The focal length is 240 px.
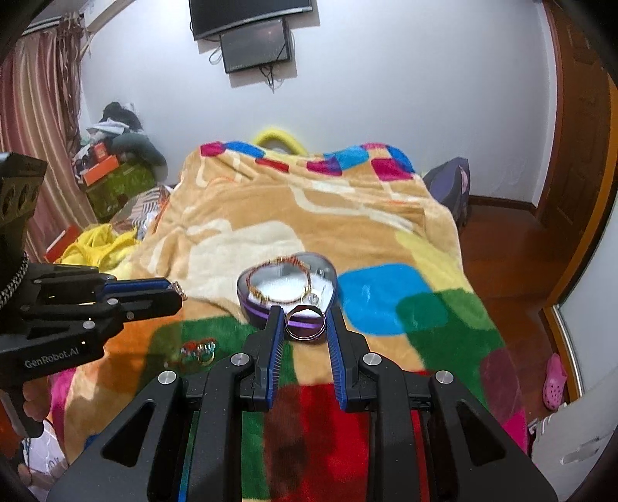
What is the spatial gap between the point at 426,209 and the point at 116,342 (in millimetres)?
570

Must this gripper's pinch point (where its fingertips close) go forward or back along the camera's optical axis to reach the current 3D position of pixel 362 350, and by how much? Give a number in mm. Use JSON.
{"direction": "back", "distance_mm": 44}

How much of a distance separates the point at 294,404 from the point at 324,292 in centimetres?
10.9

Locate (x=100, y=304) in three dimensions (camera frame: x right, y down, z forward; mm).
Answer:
(-111, 27, 95)

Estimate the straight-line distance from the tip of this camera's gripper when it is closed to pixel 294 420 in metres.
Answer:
0.086

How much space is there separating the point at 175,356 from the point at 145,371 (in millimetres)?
36

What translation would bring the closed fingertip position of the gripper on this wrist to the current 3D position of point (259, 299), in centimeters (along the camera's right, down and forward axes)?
(-3.9, 0.3, 8.4)

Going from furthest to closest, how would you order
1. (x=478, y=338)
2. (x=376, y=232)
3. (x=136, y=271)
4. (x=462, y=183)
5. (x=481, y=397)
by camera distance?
(x=462, y=183)
(x=376, y=232)
(x=136, y=271)
(x=478, y=338)
(x=481, y=397)

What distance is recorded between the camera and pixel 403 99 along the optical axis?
1075 millimetres

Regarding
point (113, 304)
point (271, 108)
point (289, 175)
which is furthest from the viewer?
point (271, 108)

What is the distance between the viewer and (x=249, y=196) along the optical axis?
16.00 inches

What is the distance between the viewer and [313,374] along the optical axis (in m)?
0.173

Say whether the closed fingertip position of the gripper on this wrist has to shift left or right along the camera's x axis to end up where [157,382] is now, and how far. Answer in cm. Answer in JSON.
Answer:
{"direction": "left", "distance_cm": 4.8}

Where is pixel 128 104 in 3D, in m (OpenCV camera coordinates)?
(-1.342, -1.170, 1.197)

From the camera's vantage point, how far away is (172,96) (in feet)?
3.928

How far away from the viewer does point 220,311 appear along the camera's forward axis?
0.243 metres

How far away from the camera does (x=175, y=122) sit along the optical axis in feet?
4.378

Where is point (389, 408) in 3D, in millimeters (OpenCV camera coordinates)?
(25, 44, 54)

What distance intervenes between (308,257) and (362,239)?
99mm

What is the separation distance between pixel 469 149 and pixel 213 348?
1.722 m

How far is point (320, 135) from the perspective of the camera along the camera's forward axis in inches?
52.18

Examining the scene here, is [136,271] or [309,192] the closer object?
[136,271]

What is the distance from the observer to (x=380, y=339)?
7.57 inches

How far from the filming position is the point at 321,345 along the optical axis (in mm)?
198

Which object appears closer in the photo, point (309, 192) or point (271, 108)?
point (309, 192)

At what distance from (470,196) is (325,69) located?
51.21 inches

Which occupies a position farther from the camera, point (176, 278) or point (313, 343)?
point (176, 278)
